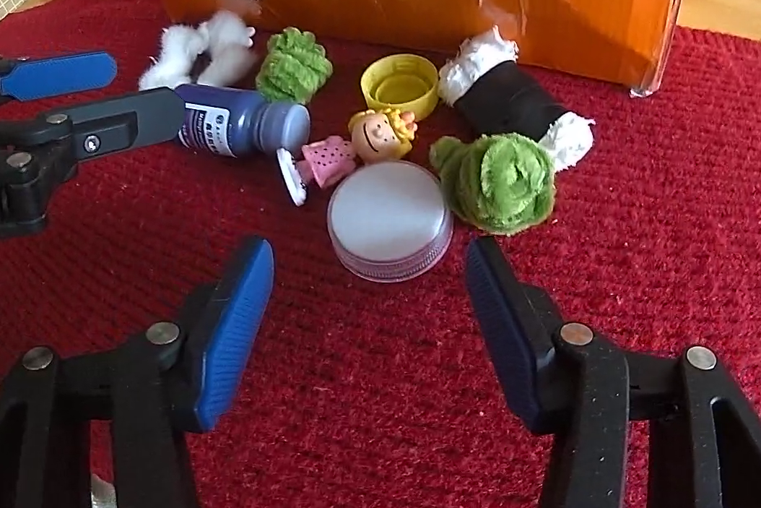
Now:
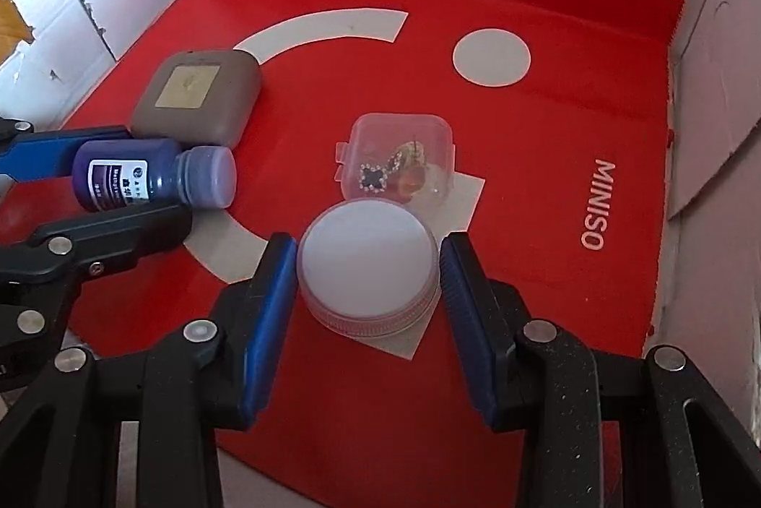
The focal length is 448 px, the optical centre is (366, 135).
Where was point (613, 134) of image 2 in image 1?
out of view
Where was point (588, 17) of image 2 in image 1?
out of view
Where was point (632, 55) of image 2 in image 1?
out of view
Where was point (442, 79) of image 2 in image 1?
out of view
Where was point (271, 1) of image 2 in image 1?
out of view
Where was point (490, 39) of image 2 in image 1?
out of view
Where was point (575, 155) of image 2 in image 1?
out of view
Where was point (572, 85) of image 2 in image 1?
out of view
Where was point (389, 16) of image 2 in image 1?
out of view
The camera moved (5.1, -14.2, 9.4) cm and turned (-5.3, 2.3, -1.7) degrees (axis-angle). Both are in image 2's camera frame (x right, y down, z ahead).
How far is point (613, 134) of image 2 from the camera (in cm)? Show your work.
Match in image 1: out of view, so can't triangulate
Depth ~ 14.3 cm
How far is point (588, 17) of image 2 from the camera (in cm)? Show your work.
Match in image 1: out of view, so can't triangulate
Depth ~ 16.9 cm
